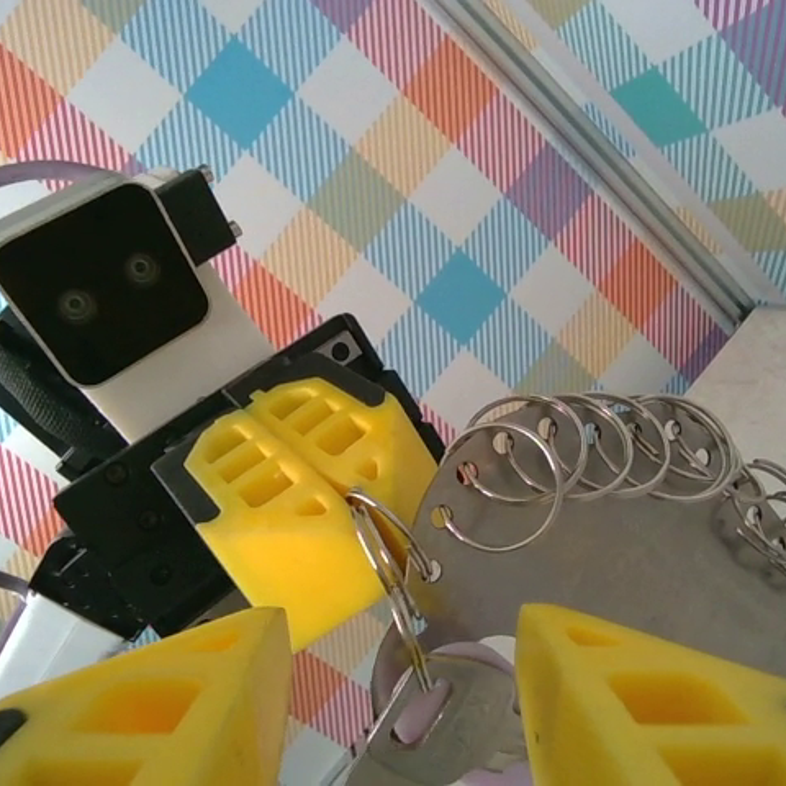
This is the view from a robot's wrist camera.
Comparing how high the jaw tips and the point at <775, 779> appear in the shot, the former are higher.
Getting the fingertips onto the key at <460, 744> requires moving 1 cm to the right, 3 cm down and 0 cm forward.
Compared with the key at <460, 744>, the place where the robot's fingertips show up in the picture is higher.
